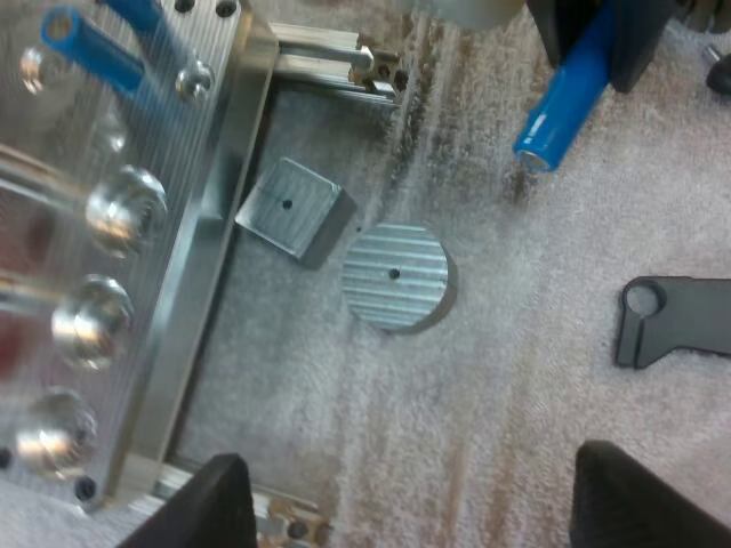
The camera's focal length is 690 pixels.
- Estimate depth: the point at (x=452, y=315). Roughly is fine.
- Around 33 cm
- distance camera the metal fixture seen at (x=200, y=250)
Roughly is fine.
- Around 32 cm
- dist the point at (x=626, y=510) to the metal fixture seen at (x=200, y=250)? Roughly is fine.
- Around 26 cm
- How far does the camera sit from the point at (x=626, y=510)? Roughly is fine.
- Around 8 cm
